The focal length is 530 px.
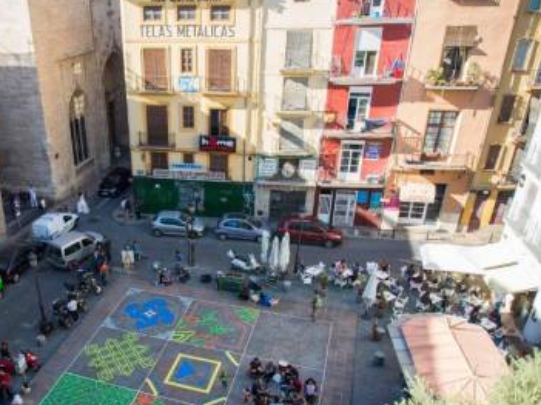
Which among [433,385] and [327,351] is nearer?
[433,385]

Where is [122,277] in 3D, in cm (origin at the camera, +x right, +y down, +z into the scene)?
(-847, 432, 2917)

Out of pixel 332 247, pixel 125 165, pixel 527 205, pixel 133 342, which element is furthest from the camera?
pixel 125 165

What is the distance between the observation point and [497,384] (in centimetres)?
1389

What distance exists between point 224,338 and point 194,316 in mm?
2241

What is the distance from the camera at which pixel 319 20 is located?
3136 centimetres

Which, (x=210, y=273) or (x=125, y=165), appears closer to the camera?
(x=210, y=273)

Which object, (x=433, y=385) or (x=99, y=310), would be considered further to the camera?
(x=99, y=310)

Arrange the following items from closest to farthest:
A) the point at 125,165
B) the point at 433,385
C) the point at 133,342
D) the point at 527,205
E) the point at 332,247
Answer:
1. the point at 433,385
2. the point at 133,342
3. the point at 527,205
4. the point at 332,247
5. the point at 125,165

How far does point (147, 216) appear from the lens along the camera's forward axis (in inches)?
1441

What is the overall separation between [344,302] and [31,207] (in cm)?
2181

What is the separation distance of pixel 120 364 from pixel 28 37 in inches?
829

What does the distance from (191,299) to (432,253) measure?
12348 millimetres

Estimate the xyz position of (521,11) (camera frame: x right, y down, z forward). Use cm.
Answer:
(1246, -962, 3144)

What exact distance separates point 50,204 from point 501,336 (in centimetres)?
2799

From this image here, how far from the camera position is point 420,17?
1225 inches

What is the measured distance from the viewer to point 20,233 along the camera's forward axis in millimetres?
32589

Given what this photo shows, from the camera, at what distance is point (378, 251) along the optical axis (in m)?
33.8

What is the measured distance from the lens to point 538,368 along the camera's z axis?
1346 cm

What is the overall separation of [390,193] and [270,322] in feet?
42.4

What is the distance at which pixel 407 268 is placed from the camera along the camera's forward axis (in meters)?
30.3

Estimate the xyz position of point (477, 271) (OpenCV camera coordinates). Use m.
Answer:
(9.49, 3.42, 27.32)

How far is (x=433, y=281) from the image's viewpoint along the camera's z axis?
97.7ft
